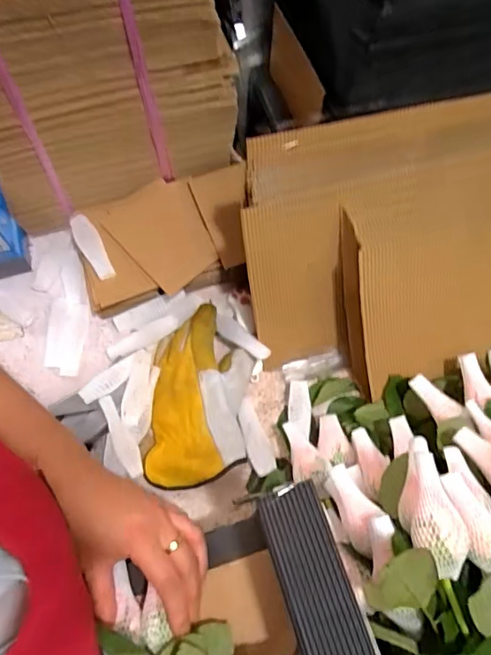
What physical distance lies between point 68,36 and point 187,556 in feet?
1.52

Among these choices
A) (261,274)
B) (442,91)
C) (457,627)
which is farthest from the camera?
(261,274)

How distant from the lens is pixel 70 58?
479mm

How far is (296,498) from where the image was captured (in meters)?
0.32

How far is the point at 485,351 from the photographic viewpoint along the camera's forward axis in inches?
21.30

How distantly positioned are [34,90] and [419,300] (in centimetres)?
44.2

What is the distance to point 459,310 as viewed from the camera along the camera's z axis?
53.2 cm

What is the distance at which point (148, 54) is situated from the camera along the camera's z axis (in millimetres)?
502

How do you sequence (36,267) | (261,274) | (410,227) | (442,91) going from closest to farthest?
1. (442,91)
2. (410,227)
3. (261,274)
4. (36,267)

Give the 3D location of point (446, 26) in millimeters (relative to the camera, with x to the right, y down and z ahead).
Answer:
(154, -231, 385)

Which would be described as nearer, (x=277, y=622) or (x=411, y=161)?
(x=277, y=622)

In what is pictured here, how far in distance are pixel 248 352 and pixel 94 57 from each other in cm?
33.0

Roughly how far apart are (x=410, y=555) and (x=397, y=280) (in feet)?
0.97

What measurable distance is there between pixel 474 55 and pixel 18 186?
0.49m

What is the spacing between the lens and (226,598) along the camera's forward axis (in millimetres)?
397

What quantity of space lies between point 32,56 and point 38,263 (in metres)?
0.25

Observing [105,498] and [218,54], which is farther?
[218,54]

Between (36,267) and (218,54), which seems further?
(36,267)

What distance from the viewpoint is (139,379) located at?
1.764 feet

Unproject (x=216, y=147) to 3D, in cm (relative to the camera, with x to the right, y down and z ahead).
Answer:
(-3.6, -22.4, 62.6)

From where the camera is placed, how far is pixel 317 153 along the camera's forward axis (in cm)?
45.5

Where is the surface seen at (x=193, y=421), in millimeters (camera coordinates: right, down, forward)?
(-52, 95, 508)

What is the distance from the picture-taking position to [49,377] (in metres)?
0.59
